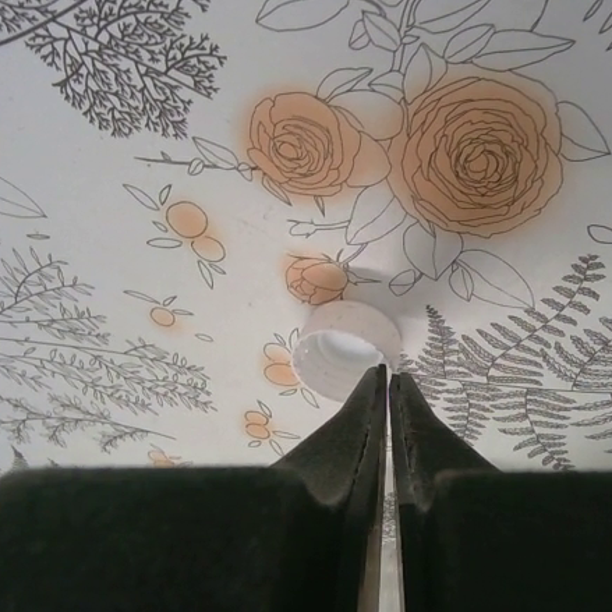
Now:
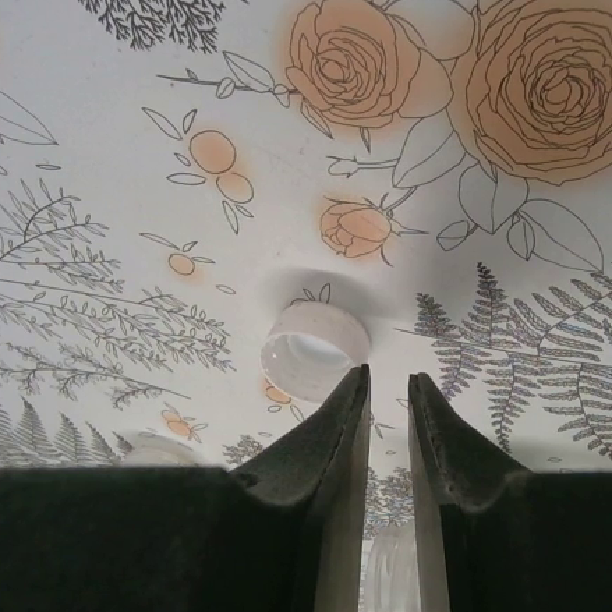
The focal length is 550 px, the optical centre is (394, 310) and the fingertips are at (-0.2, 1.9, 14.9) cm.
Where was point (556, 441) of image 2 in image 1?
[514, 459]
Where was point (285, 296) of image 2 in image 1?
[258, 341]
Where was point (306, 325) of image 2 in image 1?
[278, 366]
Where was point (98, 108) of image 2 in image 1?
[83, 185]
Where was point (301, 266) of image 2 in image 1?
[271, 315]
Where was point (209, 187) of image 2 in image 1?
[185, 249]
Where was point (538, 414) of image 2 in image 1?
[495, 436]
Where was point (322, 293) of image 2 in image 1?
[292, 337]
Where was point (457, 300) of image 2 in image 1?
[412, 338]
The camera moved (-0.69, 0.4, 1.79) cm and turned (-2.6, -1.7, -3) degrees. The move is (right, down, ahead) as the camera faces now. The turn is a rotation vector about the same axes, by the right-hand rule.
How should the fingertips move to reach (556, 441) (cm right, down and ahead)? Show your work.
Same point in image 1: (514, 459)
Lens distortion: small
Without the rotation = (514, 459) rotated by (2.6, 1.7, 3) degrees = (522, 440)
Disparity in x = 522 - 556 = -34 px
Pixels from centre = 522 - 394 = 128 px
Depth = (focal length × move right - pixels from centre × move ahead) / disparity = (550 × (-0.69) - 128 × 1.79) / (-34) = (-379.5 - 229.12) / (-34) = -608.62 / (-34) = 17.9 cm
Right of the camera = (x - centre x) × depth / focal length = (556 - 394) × 17.9 / 550 = 5.3 cm
Down from the camera = (y - centre y) × depth / focal length = (441 - 310) × 17.9 / 550 = 4.3 cm
From the fingertips = (right, down, depth) - fingertips = (5.3, 4.3, 17.9) - (-0.2, 1.9, 14.9) = (5.5, 2.4, 3.0) cm
Would the fingertips close on that exact spot? no
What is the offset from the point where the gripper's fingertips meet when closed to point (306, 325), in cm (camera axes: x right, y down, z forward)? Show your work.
Same point in image 1: (278, 366)
Lens distortion: small
Without the rotation = (278, 366) rotated by (2.6, 1.7, 3) degrees = (293, 335)
Disparity in x = 293 - 306 = -13 px
Pixels from centre = 293 - 394 = -101 px
Depth = (focal length × move right - pixels from centre × move ahead) / disparity = (550 × (-0.69) - (-101) × 1.79) / (-13) = (-379.5 - (-180.79)) / (-13) = -198.71 / (-13) = 15.3 cm
Right of the camera = (x - centre x) × depth / focal length = (306 - 394) × 15.3 / 550 = -2.4 cm
Down from the camera = (y - centre y) × depth / focal length = (325 - 310) × 15.3 / 550 = 0.4 cm
From the fingertips = (right, down, depth) - fingertips = (-2.4, 0.4, 15.3) - (-0.2, 1.9, 14.9) = (-2.2, -1.5, 0.4) cm
Would the fingertips close on that exact spot? maybe
